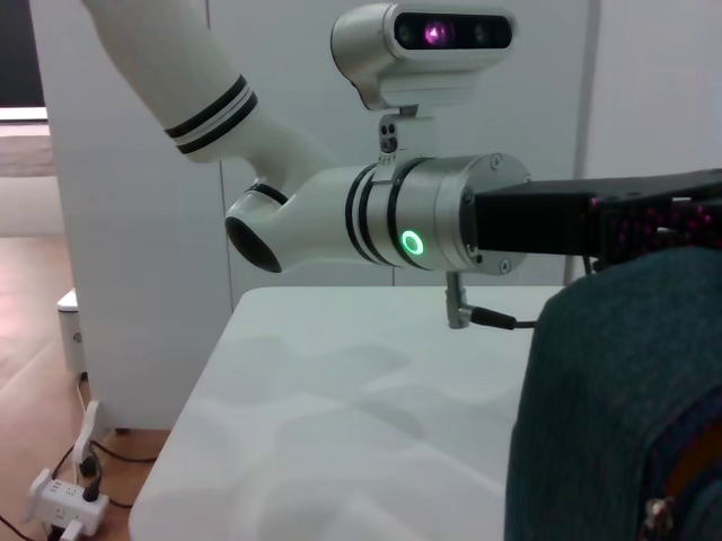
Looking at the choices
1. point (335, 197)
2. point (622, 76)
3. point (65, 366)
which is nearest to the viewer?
point (335, 197)

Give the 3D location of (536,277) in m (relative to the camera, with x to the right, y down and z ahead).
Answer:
(0.349, 0.010, 1.419)

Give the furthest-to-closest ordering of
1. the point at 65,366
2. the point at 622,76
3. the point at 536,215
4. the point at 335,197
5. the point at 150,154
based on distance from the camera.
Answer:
1. the point at 65,366
2. the point at 150,154
3. the point at 622,76
4. the point at 335,197
5. the point at 536,215

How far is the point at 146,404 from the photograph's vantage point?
1.629 meters

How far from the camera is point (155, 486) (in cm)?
39.9

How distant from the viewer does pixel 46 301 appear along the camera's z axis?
8.120 ft

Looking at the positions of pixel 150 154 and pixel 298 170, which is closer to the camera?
pixel 298 170

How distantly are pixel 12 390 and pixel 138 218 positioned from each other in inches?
32.16

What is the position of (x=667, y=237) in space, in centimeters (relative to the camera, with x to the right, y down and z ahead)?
(9.3, -1.1, 21.3)

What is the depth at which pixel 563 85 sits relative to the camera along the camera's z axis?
1281mm

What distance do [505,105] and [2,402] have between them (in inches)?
60.04

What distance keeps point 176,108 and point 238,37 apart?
102.4 centimetres

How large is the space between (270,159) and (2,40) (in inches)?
150.27

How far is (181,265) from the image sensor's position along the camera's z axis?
4.879 ft

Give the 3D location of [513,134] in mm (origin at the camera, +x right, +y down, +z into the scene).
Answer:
(282, -269, 1325)

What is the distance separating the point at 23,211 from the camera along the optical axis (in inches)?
127.28

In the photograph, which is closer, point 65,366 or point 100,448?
point 100,448

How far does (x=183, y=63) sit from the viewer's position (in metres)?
0.358

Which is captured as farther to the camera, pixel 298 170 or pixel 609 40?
pixel 609 40

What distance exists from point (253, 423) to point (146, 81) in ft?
0.750

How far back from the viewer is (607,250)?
22.3cm

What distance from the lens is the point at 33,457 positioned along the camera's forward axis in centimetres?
164.3

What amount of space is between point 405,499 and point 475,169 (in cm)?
21.0
